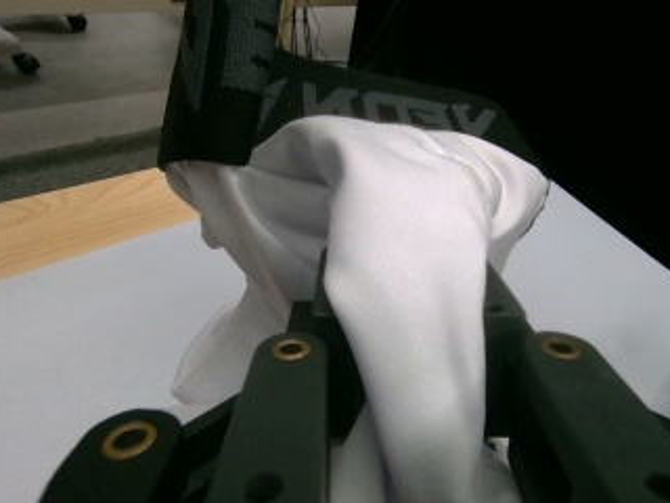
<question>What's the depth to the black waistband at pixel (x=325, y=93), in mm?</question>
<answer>138 mm</answer>
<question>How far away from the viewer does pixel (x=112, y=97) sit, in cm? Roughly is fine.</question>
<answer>148 cm</answer>
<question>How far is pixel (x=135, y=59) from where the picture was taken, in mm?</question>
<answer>1666 mm</answer>
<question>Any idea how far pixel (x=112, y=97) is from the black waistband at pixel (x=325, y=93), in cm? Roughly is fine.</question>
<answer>158 cm</answer>
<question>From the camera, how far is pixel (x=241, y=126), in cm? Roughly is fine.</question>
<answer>11 cm</answer>
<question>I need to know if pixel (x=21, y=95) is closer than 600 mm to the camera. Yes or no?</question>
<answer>no</answer>
